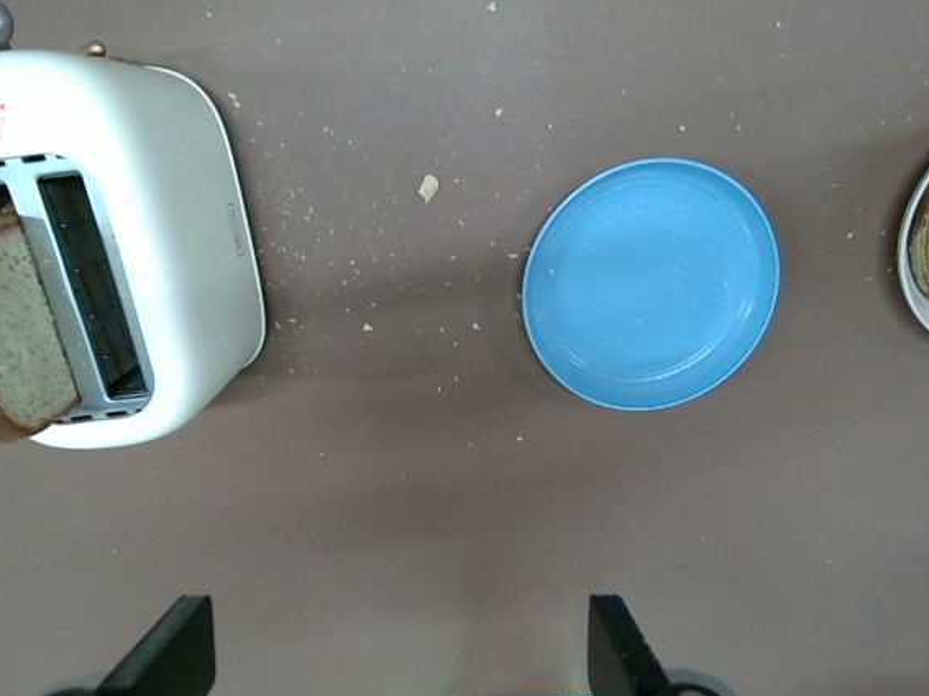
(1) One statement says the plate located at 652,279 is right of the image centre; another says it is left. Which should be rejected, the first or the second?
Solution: the second
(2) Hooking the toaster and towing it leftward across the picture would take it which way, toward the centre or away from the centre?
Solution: away from the centre
